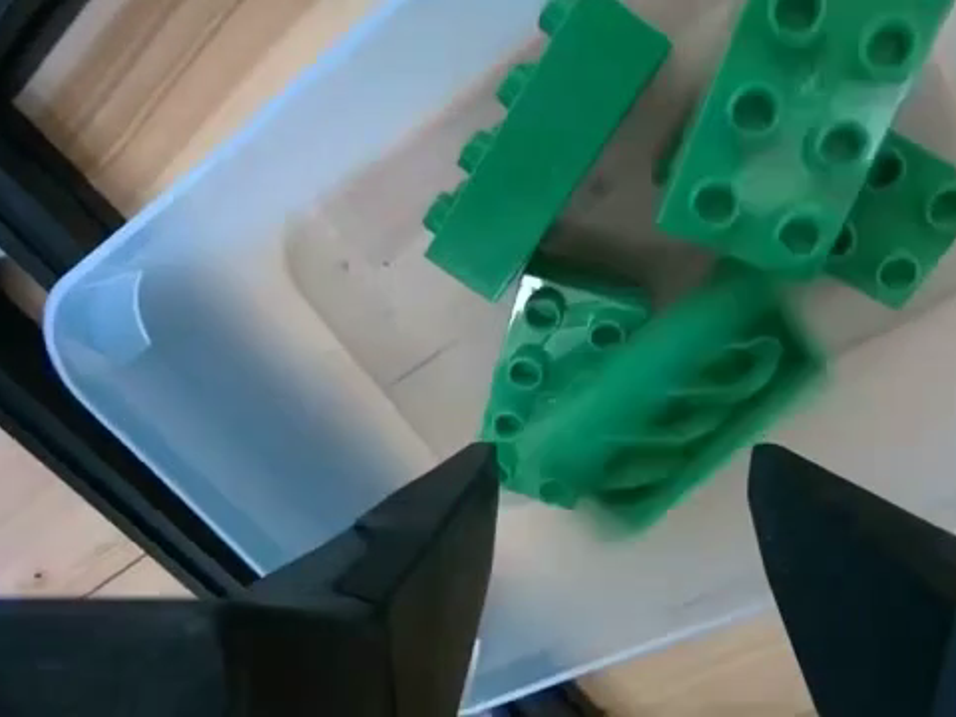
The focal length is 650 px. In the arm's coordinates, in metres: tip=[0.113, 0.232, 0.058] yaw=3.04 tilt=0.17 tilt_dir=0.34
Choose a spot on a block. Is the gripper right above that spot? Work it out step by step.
Block: pixel (825, 56)
Spot straight below the gripper: (647, 383)
Gap right in the image ≈ 0.027 m
Gap up in the image ≈ 0.065 m
Image right, in the arm's axes = (cos(yaw), sin(yaw)) = (cos(3.04), sin(3.04)) = (-0.995, 0.101)
Image up, in the arm's axes = (-sin(yaw), cos(yaw)) = (-0.101, -0.995)
Move = gap right × image right + gap up × image up = 0.027 × (-0.995, 0.101) + 0.065 × (-0.101, -0.995) = (-0.033, -0.062) m
Goal = tip + move = (0.113, 0.232) + (-0.033, -0.062) = (0.080, 0.170) m
Distance to move = √((-0.033)² + (-0.062)²) = 0.070 m
Lined up (within 0.02 m)? 0.070 ≥ 0.02, so no
